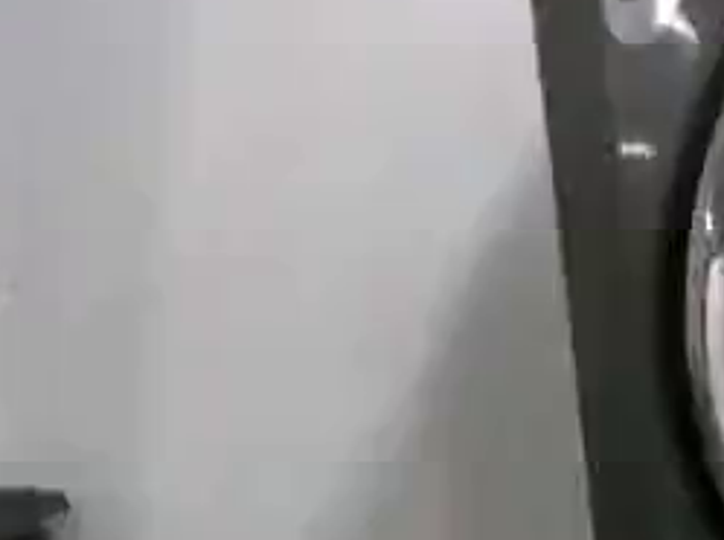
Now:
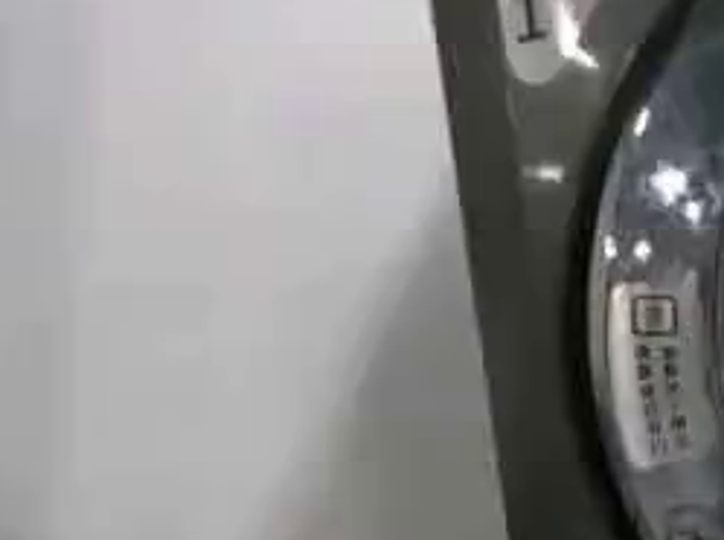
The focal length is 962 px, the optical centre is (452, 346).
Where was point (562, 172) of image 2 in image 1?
[658, 144]
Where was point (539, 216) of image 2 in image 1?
[634, 188]
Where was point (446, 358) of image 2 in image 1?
[527, 333]
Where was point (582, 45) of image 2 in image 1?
[685, 5]
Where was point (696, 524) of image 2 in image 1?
out of view
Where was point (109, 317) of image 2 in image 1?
[193, 284]
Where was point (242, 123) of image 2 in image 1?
[328, 91]
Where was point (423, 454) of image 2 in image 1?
[501, 429]
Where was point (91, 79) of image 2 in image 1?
[181, 47]
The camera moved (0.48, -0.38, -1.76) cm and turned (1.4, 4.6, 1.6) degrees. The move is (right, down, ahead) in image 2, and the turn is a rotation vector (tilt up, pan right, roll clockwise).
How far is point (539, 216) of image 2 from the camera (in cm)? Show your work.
In image 1: (634, 188)
Lens distortion: small
Without the rotation = (634, 188) rotated by (-1.4, -4.6, -1.6) degrees = (550, 210)
Parallax in x = 550 - 539 = 11 px
Pixels from centre = 550 - 452 = 98 px
Depth = (focal length * move right - pixels from centre * move ahead) / parallax = (962 * 0.48 - 98 * (-1.76)) / 11 = (461.76 - (-172.48)) / 11 = 634.24 / 11 = 57.7 cm
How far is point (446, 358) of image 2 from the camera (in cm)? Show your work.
In image 1: (527, 333)
Lens distortion: small
Without the rotation = (527, 333) rotated by (-1.4, -4.6, -1.6) degrees = (450, 356)
Parallax in x = 450 - 446 = 4 px, too small to triangulate
Estimated depth: about 136.6 cm
